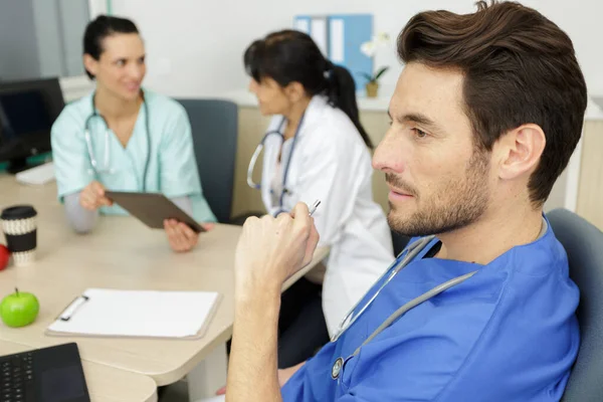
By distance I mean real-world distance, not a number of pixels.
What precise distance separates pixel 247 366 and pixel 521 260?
41 centimetres

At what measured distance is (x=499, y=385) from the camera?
74 cm

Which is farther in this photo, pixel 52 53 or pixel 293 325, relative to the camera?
pixel 52 53

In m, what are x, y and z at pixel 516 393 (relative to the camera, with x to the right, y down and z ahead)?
(0.27, 0.24, 0.75)

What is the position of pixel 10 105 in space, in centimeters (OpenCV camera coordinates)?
(-112, -37, 231)

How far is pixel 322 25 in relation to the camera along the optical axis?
124 inches

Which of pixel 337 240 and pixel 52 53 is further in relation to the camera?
pixel 52 53

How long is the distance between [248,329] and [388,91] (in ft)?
7.92

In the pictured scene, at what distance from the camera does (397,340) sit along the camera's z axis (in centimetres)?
81

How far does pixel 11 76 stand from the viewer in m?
2.56

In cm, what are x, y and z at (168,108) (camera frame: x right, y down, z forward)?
(-46, -32, 207)

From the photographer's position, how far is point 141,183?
2027 mm

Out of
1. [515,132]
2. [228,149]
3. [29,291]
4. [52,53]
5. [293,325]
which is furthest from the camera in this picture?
[52,53]

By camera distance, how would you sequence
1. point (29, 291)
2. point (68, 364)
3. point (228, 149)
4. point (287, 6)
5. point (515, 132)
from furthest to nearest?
point (287, 6), point (228, 149), point (29, 291), point (68, 364), point (515, 132)

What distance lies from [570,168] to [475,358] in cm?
176

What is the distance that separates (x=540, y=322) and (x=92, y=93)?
170cm

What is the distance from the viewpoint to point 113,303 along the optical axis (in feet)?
4.27

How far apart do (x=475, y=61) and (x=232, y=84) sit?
2734mm

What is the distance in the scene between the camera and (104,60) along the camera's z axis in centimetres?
206

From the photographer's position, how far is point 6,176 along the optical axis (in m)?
2.34

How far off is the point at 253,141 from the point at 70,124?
1.01 metres

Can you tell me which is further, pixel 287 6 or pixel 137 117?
pixel 287 6

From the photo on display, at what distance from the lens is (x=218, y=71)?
11.0ft
